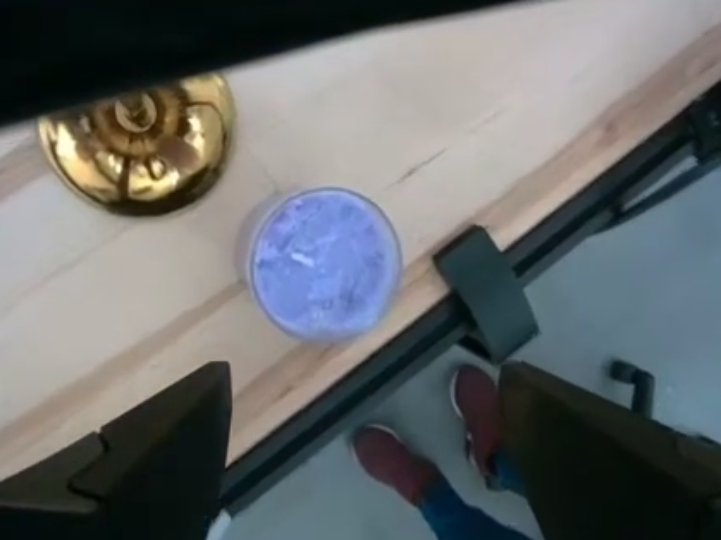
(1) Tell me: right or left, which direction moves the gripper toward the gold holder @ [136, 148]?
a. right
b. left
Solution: b
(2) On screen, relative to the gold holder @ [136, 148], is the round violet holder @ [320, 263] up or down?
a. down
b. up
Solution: a
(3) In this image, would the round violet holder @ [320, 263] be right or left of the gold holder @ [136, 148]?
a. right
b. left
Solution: a
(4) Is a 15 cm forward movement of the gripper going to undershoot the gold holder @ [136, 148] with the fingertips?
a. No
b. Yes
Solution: a
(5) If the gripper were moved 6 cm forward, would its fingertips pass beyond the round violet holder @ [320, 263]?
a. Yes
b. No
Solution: b
